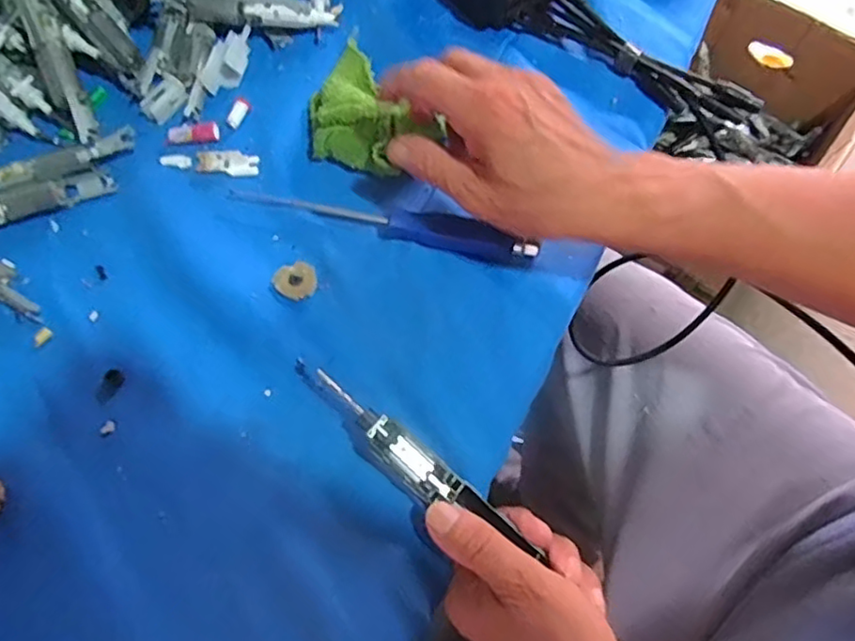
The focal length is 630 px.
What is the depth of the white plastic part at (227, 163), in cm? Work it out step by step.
Edge pixels: (197, 160), (259, 166)
True size ~ 4.0 cm
Apparent size = sqrt((259 - 197)**2 + (166 - 160)**2) = 62 px
Distance = focal length * true size / apparent size = 630 * 4.0 / 62 = 40.6 cm
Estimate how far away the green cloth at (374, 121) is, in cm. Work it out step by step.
Edge pixels: (344, 47), (447, 139)
True size ~ 8.7 cm
Apparent size = sqrt((447 - 344)**2 + (139 - 47)**2) = 138 px
Distance = focal length * true size / apparent size = 630 * 8.7 / 138 = 39.7 cm
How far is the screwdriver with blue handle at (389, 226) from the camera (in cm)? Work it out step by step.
Edge pixels: (234, 193), (529, 265)
True size ~ 18.6 cm
Apparent size = sqrt((529 - 234)**2 + (265 - 193)**2) = 304 px
Distance = focal length * true size / apparent size = 630 * 18.6 / 304 = 38.5 cm
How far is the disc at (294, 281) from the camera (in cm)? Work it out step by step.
Edge pixels: (271, 281), (317, 281)
True size ~ 2.8 cm
Apparent size = 317 - 271 = 46 px
Distance = focal length * true size / apparent size = 630 * 2.8 / 46 = 38.3 cm
